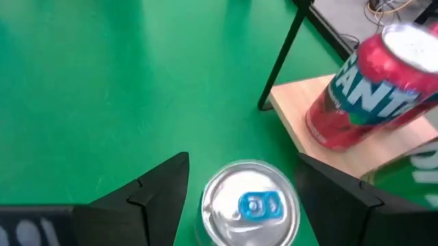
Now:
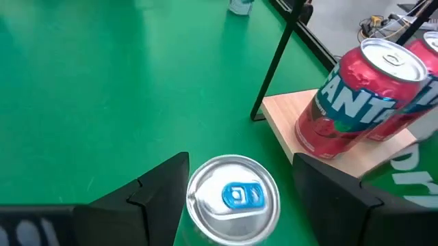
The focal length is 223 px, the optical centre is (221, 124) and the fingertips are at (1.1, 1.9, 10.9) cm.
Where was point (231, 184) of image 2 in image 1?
[247, 194]
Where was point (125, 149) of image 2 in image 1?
[131, 145]
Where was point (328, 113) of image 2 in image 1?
[343, 106]
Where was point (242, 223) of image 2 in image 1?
[259, 234]
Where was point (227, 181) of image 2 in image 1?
[243, 191]
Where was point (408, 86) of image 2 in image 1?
[432, 78]
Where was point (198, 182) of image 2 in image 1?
[212, 192]
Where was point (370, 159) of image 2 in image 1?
[385, 150]
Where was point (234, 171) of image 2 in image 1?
[250, 179]
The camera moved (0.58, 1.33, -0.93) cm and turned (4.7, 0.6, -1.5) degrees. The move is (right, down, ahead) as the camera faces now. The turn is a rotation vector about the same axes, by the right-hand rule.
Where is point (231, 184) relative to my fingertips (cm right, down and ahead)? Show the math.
In image 1: (247, 194)
Lens distortion: small
Without the rotation = (247, 194) rotated by (-4.7, -0.6, 1.5) degrees = (243, 215)
Disparity in y = 215 - 184 = 31 px
Pixels from centre = 215 - 124 = 91 px
Depth = (focal length · move down - pixels from centre · move ahead) / disparity = (223 · 1.33 - 91 · (-0.93)) / 31 = (296.59 - (-84.63)) / 31 = 381.22 / 31 = 12.3 cm
Right of the camera = (x - centre x) · depth / focal length = (231 - 221) · 12.3 / 223 = 0.6 cm
Down from the camera = (y - centre y) · depth / focal length = (184 - 124) · 12.3 / 223 = 3.3 cm
From the fingertips = (right, down, depth) - fingertips = (0.6, 3.3, 12.3) - (1.1, 1.9, 10.9) = (-0.5, 1.4, 1.4) cm
Between the fingers? no
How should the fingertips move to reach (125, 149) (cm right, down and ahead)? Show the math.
In image 1: (131, 145)
Lens distortion: small
Without the rotation = (131, 145) rotated by (-4.7, -0.6, 1.5) degrees = (127, 161)
Disparity in y = 161 - 149 = 12 px
Pixels from centre = 161 - 124 = 37 px
Depth = (focal length · move down - pixels from centre · move ahead) / disparity = (223 · 1.33 - 37 · (-0.93)) / 12 = (296.59 - (-34.41)) / 12 = 331 / 12 = 27.6 cm
Right of the camera = (x - centre x) · depth / focal length = (125 - 221) · 27.6 / 223 = -11.9 cm
Down from the camera = (y - centre y) · depth / focal length = (149 - 124) · 27.6 / 223 = 3.1 cm
From the fingertips = (right, down, depth) - fingertips = (-11.9, 3.1, 27.6) - (1.1, 1.9, 10.9) = (-13.0, 1.2, 16.7) cm
Between the fingers? no
